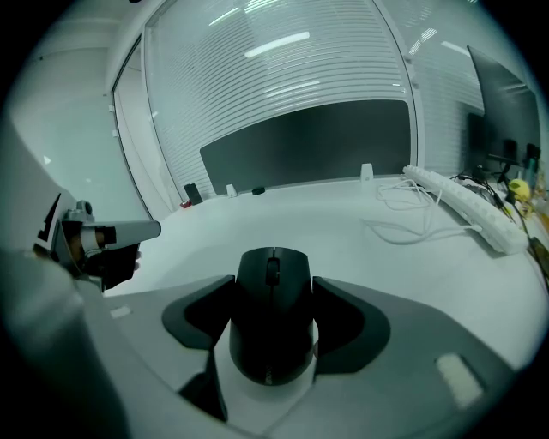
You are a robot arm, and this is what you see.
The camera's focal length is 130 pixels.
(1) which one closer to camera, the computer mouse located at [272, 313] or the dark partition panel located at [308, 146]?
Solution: The computer mouse is in front.
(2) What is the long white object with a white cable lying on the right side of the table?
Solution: It is a power strip.
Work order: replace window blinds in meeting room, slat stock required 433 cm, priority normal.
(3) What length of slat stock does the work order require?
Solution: The work order requires 433 cm of slat stock.
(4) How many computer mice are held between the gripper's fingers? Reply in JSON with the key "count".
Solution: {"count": 1}
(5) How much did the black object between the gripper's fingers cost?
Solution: The photo doesn't show its price, so I can't tell.
